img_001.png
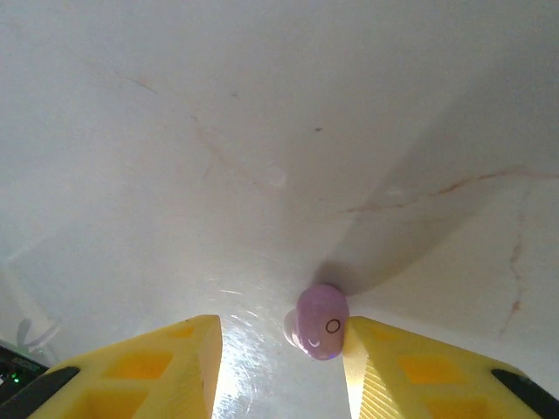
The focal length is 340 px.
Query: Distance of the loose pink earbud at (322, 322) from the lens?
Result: 95 mm or so.
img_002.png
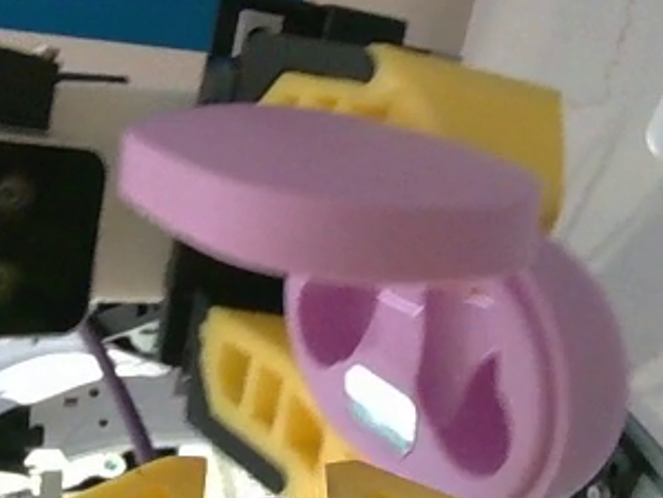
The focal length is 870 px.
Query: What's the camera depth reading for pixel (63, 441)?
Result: Approximately 513 mm.
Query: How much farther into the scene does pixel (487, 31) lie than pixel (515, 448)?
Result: 603 mm farther.
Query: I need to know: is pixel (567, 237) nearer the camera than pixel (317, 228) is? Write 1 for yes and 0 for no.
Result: 0
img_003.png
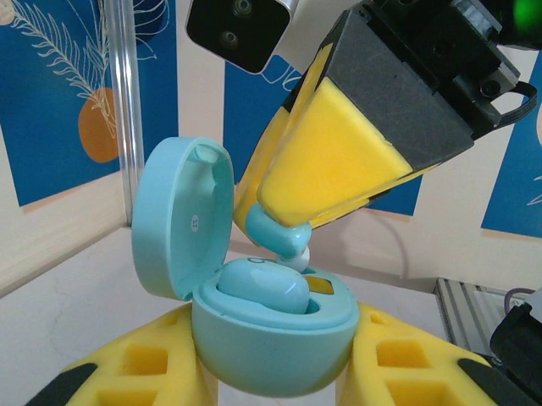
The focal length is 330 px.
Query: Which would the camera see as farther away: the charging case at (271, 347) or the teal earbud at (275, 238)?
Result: The teal earbud is the farther one.
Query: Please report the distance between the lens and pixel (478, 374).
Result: 62 mm or so.
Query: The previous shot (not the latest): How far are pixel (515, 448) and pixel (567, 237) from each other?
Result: Around 511 mm.
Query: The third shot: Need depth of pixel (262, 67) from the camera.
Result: Roughly 161 mm.
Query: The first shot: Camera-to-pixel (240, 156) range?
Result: Estimated at 88 mm.
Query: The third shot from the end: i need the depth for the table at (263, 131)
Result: About 81 mm.
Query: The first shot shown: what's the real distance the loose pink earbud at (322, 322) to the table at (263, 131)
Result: Just about 55 mm.
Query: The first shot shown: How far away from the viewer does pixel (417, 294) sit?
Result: Estimated at 88 mm.
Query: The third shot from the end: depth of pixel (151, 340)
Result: Looks like 75 mm.
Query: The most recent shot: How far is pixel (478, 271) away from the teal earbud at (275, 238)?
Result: I'd say 709 mm.
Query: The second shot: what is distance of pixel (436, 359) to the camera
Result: 111 mm.
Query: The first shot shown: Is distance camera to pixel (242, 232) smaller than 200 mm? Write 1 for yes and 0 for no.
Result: 1
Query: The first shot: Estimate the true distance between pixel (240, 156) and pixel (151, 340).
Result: roughly 48 mm
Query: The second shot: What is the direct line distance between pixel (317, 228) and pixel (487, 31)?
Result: roughly 662 mm
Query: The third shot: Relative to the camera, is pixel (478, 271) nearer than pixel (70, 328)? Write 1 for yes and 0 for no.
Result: 0
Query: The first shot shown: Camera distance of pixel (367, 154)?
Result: It's 73 mm away.
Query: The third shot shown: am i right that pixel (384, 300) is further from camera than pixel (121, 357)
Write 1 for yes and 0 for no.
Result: 1
